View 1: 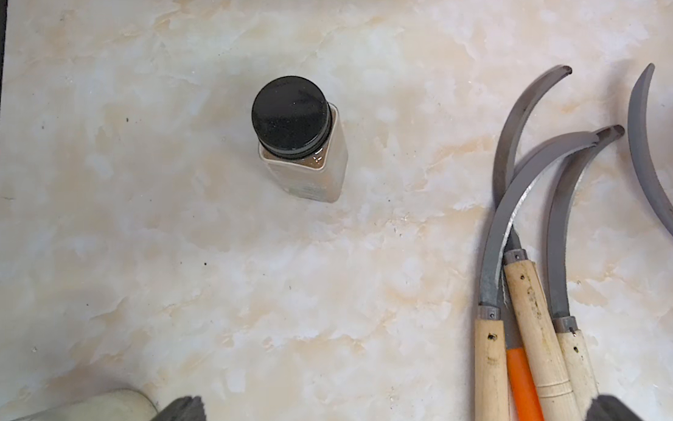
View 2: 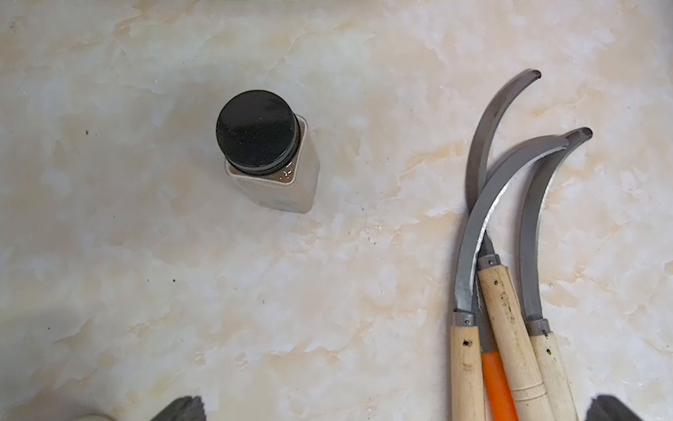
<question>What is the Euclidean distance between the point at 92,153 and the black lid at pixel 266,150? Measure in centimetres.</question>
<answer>18.4</answer>
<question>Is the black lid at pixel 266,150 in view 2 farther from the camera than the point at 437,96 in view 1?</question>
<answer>no</answer>
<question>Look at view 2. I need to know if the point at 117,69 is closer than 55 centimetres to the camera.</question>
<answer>yes</answer>
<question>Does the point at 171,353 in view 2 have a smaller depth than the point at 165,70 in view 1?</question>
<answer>yes</answer>
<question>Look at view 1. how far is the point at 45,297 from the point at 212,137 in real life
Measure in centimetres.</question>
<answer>15.5</answer>
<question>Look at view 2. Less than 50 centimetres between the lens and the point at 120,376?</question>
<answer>yes</answer>
